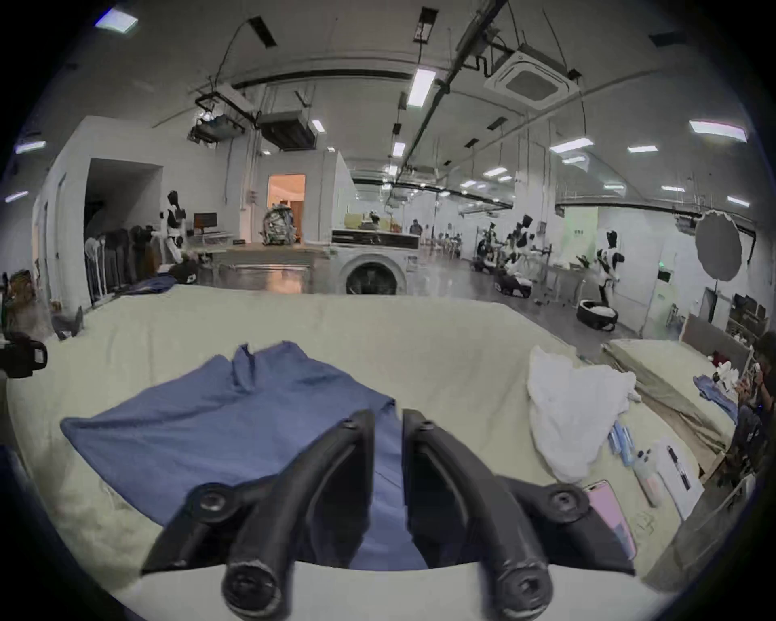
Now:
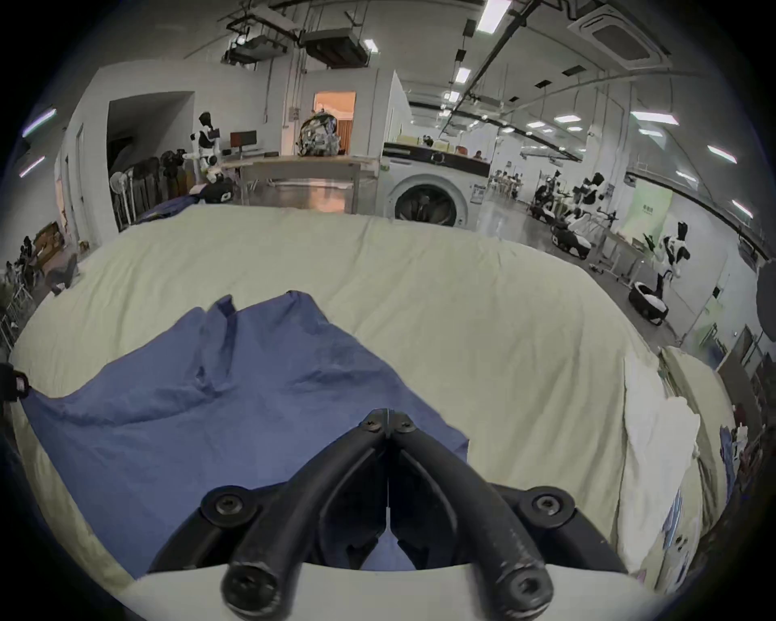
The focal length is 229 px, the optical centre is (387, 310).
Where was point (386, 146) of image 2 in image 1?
[334, 233]
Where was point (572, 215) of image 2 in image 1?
[510, 260]
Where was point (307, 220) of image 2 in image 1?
[280, 298]
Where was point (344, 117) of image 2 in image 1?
[296, 198]
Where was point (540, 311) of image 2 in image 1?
[450, 336]
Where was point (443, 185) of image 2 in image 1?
[382, 261]
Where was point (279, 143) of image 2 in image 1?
[237, 226]
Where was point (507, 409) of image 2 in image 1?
[419, 386]
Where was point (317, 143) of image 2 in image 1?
[278, 233]
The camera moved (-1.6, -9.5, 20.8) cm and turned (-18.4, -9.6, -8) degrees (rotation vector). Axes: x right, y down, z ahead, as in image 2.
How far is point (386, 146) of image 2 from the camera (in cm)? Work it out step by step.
Same point in image 1: (334, 233)
Lens distortion: too large to triangulate
Depth ≈ 99.0 cm
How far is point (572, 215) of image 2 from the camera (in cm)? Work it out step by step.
Same point in image 1: (510, 260)
Lens distortion: too large to triangulate
Depth ≈ 294.2 cm
